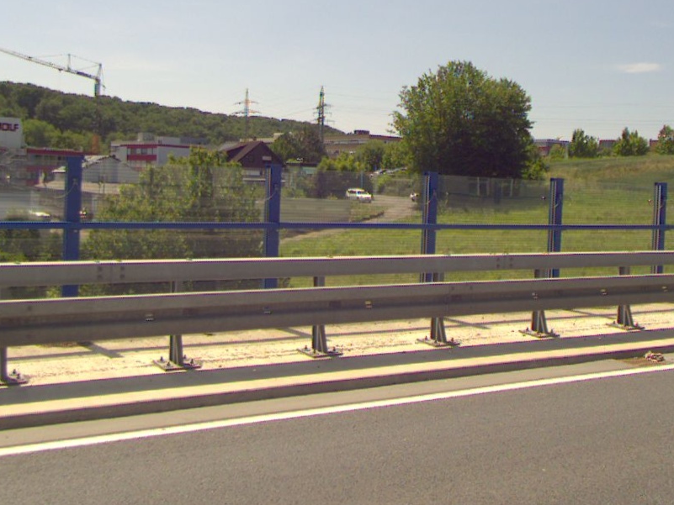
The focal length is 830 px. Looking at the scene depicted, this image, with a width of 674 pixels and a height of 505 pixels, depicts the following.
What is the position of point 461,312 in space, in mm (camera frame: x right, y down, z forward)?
(1342, 620, 9046)

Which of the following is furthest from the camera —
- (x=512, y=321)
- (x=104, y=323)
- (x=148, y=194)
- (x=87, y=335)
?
(x=148, y=194)

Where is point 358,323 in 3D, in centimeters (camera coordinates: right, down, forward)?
(21, 67, 822)

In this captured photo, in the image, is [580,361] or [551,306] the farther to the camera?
[551,306]

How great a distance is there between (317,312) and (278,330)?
895 millimetres

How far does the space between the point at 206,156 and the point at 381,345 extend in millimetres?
33611

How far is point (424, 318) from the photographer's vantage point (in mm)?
8144

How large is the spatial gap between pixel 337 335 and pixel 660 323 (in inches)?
149

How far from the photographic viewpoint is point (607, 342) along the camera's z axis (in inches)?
323

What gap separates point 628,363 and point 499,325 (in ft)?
4.72

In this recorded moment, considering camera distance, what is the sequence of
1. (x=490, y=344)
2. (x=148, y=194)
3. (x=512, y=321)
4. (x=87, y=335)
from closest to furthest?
(x=87, y=335) → (x=490, y=344) → (x=512, y=321) → (x=148, y=194)

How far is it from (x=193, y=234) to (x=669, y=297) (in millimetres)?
29795

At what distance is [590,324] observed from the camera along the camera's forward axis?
8836 millimetres

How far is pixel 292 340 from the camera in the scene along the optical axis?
737 centimetres

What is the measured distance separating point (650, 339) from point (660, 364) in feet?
3.49

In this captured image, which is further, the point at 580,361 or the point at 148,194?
the point at 148,194

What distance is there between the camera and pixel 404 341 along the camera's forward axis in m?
7.53

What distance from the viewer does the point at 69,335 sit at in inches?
275

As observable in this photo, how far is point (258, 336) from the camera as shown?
7391 mm

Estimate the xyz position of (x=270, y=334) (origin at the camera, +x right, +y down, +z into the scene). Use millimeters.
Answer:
(-602, 705, 7485)

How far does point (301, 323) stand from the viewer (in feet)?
26.6

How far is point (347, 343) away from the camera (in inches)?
290
